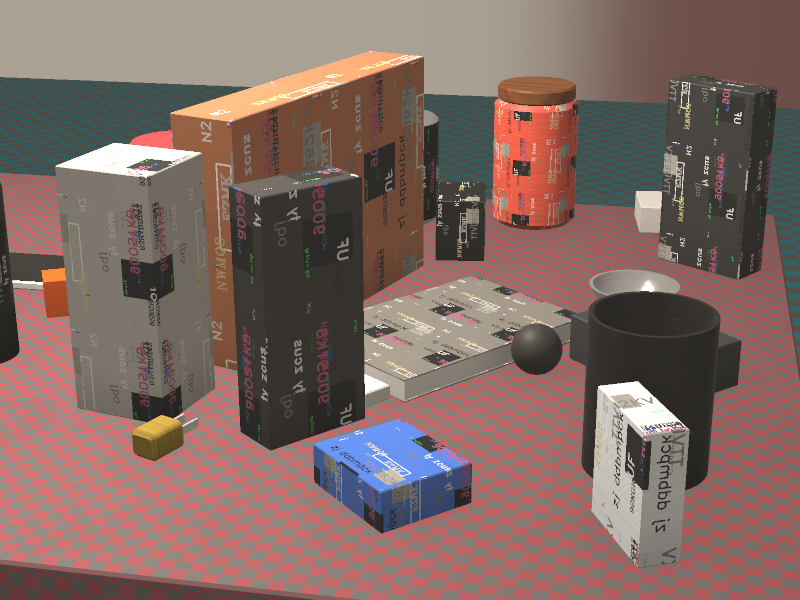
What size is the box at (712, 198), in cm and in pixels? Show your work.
Physical span ~ 17.8 cm
Endpoints: (706, 270), (724, 79)
Span in the image = sqrt((724 - 706)**2 + (270 - 79)**2) = 192 px
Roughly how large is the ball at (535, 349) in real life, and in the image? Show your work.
Physical span ~ 3.8 cm
Endpoints: (519, 367), (554, 331)
Span in the image = sqrt((554 - 519)**2 + (367 - 331)**2) = 50 px
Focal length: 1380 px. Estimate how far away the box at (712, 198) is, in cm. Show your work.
Distance from the camera = focal length * physical span / span in the image = 1380 * 17.8 / 192 = 127.9 cm
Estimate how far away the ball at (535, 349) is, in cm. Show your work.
Distance from the camera = focal length * physical span / span in the image = 1380 * 3.8 / 50 = 104.9 cm
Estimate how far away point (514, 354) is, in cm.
106.2
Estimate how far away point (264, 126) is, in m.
1.047
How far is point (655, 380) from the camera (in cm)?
86.4
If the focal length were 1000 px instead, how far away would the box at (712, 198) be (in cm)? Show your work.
Distance from the camera = focal length * physical span / span in the image = 1000 * 17.8 / 192 = 92.7 cm
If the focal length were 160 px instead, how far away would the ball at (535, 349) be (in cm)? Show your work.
Distance from the camera = focal length * physical span / span in the image = 160 * 3.8 / 50 = 12.2 cm
